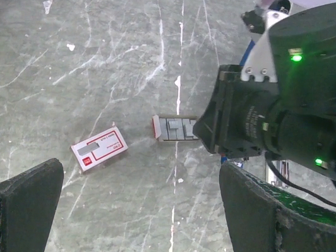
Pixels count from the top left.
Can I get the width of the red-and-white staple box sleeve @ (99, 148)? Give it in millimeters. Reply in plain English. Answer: A grasp on the red-and-white staple box sleeve @ (99, 148) requires a jaw opening of about 37 mm.
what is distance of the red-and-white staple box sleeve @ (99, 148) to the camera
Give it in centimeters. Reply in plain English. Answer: Measured from the camera, the red-and-white staple box sleeve @ (99, 148) is 36.4 cm away.
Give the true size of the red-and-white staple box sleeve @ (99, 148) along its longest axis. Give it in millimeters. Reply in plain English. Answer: The true length of the red-and-white staple box sleeve @ (99, 148), not its pixel size, is 68 mm.
